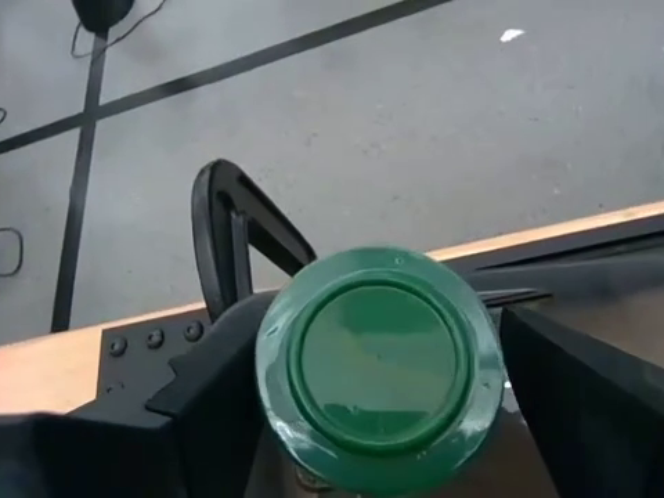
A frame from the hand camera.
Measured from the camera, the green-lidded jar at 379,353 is 81 mm away.
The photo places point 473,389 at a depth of 78 mm.
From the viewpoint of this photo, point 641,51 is 1089 mm away.
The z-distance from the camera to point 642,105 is 1041 mm.
